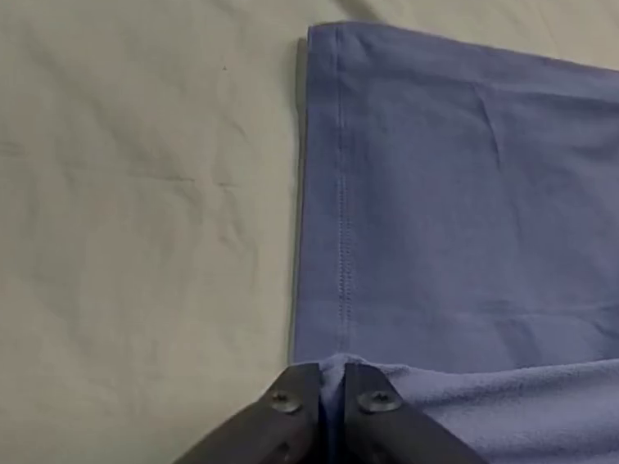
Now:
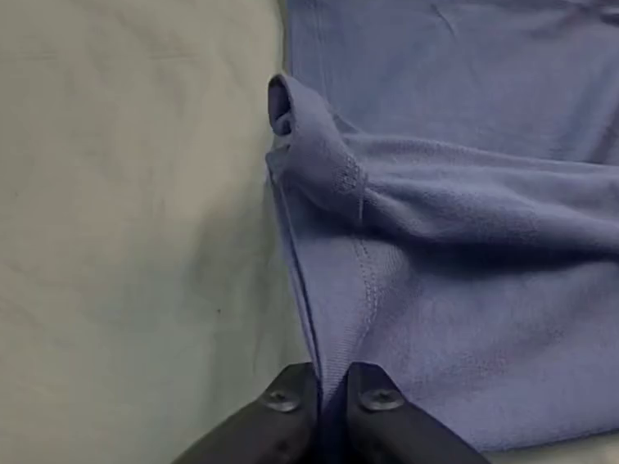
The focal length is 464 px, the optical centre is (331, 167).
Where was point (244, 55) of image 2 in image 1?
[245, 182]
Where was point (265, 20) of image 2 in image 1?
[273, 129]
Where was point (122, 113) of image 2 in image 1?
[94, 255]
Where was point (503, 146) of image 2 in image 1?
[554, 341]
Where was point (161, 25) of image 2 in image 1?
[145, 123]
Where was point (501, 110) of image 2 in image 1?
[555, 284]
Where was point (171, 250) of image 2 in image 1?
[157, 456]
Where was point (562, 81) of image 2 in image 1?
out of view
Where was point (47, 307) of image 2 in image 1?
out of view
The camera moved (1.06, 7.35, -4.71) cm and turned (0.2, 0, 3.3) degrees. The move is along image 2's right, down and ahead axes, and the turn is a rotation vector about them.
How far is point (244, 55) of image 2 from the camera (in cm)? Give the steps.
Match in image 1: (245, 182)
Lens distortion: small
With the camera's turn undone = (245, 182) rotated by (-0.2, 0, -3.3) degrees = (246, 189)
Disparity in y = 189 − 55 = 134 px
Pixels from centre = 189 − 167 = 22 px
Depth = (focal length × move down − pixels from centre × move ahead) / disparity = (464 × 7.35 − 22 × (-4.71)) / 134 = (3410.4 − (-103.62)) / 134 = 3514.02 / 134 = 26.2 cm
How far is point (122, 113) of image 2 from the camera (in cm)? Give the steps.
Match in image 1: (94, 255)
Lens distortion: too large to triangulate
Depth by eye ≈ 22.9 cm
